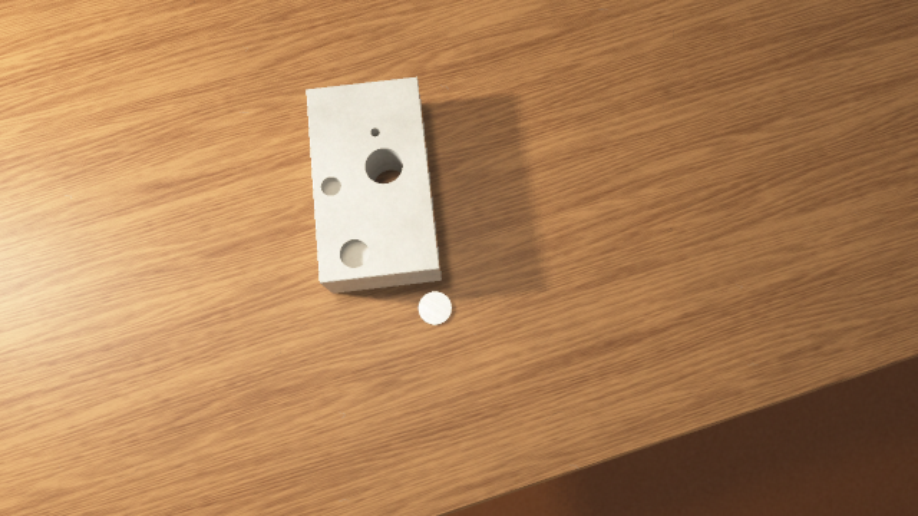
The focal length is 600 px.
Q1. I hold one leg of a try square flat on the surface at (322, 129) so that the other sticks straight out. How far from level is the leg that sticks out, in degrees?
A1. 90

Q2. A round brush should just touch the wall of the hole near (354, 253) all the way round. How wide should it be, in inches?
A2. 0.8

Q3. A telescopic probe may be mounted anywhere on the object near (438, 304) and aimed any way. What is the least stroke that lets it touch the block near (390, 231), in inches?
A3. 0.3

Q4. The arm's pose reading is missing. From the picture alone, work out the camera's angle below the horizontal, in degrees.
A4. 77

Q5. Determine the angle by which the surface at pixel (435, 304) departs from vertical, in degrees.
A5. 90

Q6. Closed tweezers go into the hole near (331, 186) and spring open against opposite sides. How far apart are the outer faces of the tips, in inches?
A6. 0.5

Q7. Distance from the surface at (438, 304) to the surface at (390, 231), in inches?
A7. 2.6

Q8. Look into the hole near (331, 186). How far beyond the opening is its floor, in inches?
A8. 0.3

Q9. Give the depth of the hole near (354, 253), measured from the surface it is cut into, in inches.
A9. 0.3

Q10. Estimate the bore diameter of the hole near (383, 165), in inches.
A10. 1.0

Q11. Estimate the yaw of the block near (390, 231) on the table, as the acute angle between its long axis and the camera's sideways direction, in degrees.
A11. 83

